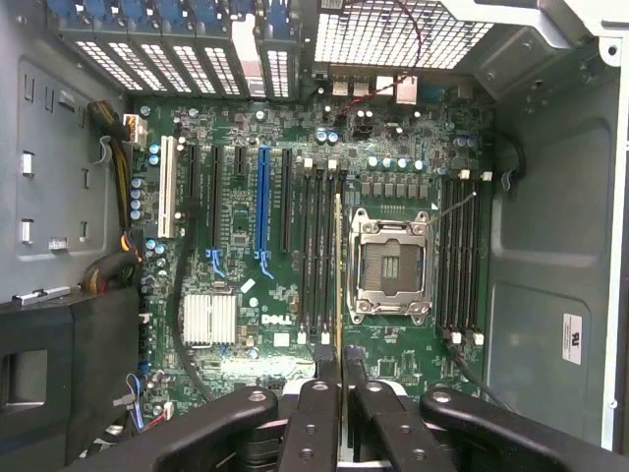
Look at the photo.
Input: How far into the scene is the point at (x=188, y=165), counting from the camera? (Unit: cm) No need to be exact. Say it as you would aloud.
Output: Thirty-four centimetres
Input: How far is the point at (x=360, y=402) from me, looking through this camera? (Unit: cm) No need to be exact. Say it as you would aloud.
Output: Ten centimetres
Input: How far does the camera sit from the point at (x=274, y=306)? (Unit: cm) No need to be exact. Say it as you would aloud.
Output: Thirty-five centimetres
